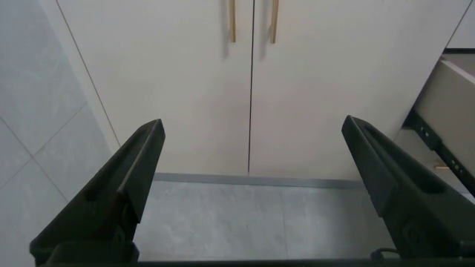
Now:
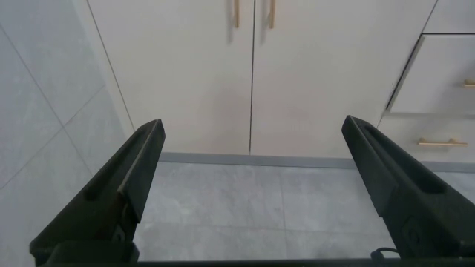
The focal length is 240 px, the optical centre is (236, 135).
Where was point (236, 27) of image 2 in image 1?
[232, 41]
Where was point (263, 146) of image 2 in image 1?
[262, 164]
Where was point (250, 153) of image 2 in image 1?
[249, 173]
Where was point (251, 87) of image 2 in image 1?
[249, 106]
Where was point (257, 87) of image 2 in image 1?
[257, 106]
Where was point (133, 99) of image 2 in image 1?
[119, 118]
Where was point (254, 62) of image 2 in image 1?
[254, 80]
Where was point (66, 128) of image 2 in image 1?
[36, 158]
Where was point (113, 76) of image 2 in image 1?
[96, 93]
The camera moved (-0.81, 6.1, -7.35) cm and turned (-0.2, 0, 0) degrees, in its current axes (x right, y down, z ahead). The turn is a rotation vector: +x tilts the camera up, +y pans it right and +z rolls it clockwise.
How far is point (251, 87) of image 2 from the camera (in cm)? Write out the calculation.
In image 1: (249, 106)
Lens distortion: small
With the camera's turn undone = (249, 106) rotated by (0.2, 0, 0) degrees = (249, 105)
Disparity in y = 105 - 87 = 18 px
Pixels from centre = 105 - 135 = -30 px
Depth = (focal length * move down - pixels from centre * move ahead) / disparity = (240 * 6.1 - (-30) * (-7.35)) / 18 = (1464 - 220.5) / 18 = 1243.5 / 18 = 69.1 cm
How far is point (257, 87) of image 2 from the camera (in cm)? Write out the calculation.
In image 1: (257, 106)
Lens distortion: small
With the camera's turn undone = (257, 106) rotated by (0.2, 0, 0) degrees = (257, 105)
Disparity in y = 105 - 87 = 18 px
Pixels from centre = 105 - 135 = -30 px
Depth = (focal length * move down - pixels from centre * move ahead) / disparity = (240 * 6.1 - (-30) * (-7.35)) / 18 = (1464 - 220.5) / 18 = 1243.5 / 18 = 69.1 cm
